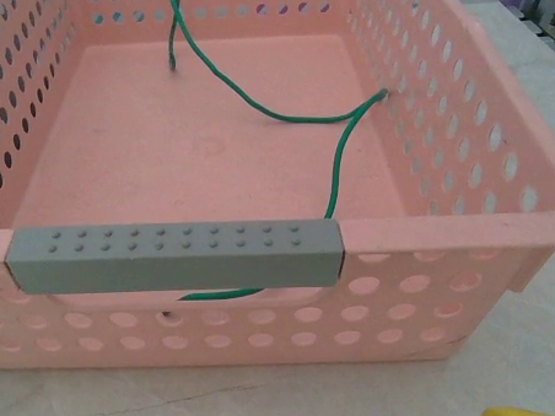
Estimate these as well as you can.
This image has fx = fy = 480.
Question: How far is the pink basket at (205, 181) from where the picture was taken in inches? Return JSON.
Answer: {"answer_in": 9.9}

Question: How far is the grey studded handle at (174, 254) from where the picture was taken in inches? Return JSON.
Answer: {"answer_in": 4.4}

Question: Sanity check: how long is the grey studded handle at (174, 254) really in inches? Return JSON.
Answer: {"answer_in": 3.1}

